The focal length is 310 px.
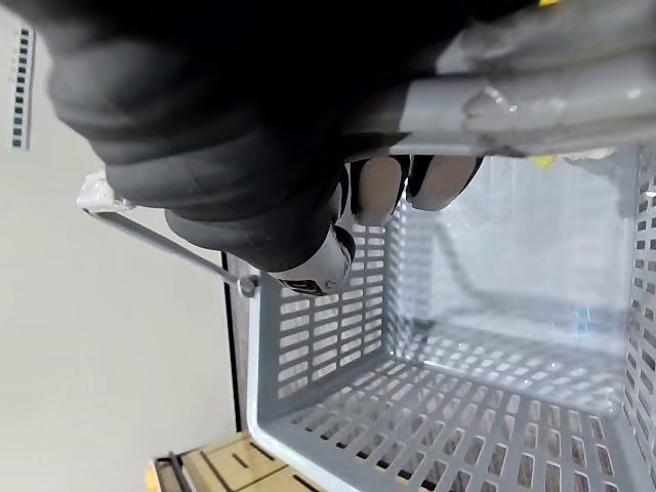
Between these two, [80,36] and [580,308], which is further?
[580,308]

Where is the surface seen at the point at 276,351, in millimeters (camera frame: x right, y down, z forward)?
(-38, 83, 272)

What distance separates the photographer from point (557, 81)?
49mm

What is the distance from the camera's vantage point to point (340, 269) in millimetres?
101

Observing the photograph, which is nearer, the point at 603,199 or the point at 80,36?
the point at 80,36

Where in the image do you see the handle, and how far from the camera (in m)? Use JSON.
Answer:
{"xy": [533, 101], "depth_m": 0.051}

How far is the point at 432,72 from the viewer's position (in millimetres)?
57

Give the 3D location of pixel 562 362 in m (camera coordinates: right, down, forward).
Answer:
(0.218, 0.095, 0.276)

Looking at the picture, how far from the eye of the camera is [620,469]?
190 millimetres

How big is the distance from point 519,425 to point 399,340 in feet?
0.48

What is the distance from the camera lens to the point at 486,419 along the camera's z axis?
252 millimetres

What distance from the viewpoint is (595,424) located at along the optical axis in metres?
0.23

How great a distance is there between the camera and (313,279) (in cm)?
9.9

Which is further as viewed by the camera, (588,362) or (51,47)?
(588,362)

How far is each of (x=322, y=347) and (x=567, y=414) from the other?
0.695ft

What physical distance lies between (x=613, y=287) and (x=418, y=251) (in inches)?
6.65

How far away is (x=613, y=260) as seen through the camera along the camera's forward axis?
0.25 meters

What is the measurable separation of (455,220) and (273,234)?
11.99 inches
